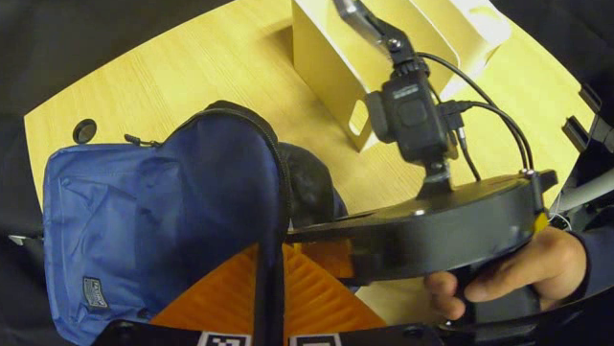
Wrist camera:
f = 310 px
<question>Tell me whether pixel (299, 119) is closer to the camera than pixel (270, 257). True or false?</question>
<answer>False</answer>
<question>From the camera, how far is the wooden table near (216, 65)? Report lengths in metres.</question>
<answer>I'd estimate 0.52 m.</answer>
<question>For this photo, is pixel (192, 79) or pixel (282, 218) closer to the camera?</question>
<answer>That's pixel (282, 218).</answer>
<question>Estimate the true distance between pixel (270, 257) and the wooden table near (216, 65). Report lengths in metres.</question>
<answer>They're about 0.50 m apart.</answer>
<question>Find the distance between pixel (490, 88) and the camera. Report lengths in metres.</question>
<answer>Maybe 0.55 m.</answer>
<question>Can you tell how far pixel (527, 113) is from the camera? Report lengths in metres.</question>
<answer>Approximately 0.53 m.</answer>
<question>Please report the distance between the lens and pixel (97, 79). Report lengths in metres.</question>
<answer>Pixel (97, 79) sits about 0.49 m away.</answer>
